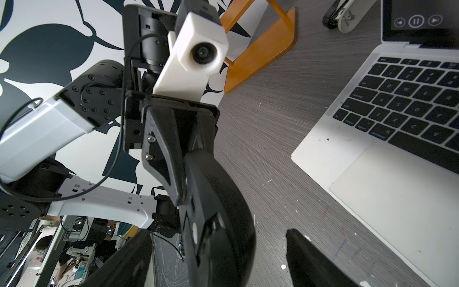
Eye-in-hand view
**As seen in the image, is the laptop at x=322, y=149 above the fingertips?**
Yes.

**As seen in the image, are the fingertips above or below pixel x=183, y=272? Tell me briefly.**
The fingertips appear above pixel x=183, y=272 in the image.

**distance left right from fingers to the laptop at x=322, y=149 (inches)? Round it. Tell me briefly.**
Roughly 7 inches to the right for the laptop at x=322, y=149.

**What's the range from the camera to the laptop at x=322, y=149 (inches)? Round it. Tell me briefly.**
11 inches from the camera.

